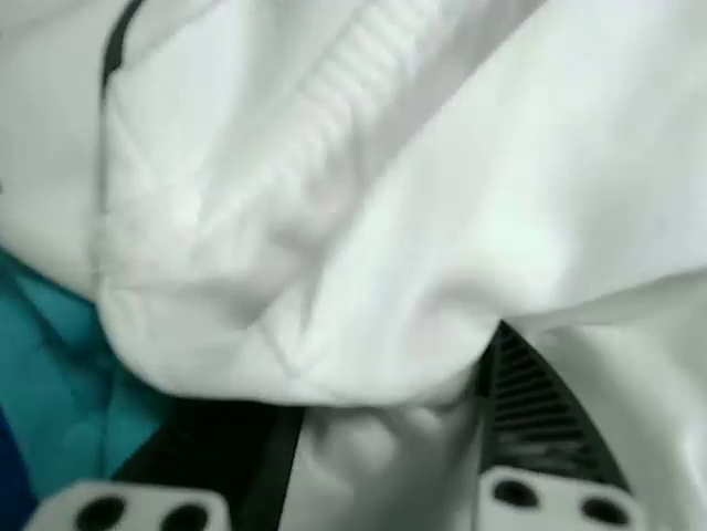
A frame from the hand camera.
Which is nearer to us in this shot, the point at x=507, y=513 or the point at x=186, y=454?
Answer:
point at x=507, y=513
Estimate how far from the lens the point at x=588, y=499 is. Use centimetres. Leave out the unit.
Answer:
8.5
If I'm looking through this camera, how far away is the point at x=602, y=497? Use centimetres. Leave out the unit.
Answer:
8.5
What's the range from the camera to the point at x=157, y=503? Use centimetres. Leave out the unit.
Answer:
8.2
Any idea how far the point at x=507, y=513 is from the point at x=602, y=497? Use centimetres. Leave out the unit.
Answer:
1.9
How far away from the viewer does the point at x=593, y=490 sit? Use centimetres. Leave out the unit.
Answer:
8.6
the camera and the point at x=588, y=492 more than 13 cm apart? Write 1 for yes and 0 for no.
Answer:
0
